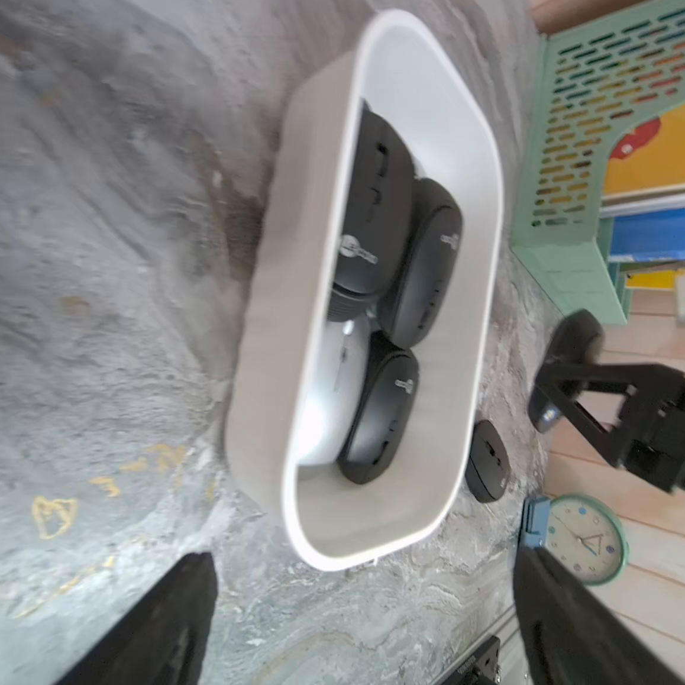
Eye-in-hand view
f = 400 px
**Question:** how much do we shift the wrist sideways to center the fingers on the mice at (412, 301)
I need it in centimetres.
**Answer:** right 2.8 centimetres

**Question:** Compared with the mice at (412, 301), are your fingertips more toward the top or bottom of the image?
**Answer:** bottom

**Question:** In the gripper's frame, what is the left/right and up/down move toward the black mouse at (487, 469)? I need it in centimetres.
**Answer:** right 12.5 centimetres / down 20.6 centimetres

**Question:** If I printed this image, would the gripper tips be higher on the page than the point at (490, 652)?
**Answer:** yes

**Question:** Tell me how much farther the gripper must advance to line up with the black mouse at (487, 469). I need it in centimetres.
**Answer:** approx. 24.2 centimetres

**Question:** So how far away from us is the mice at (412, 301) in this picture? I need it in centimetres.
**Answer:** approx. 23.4 centimetres

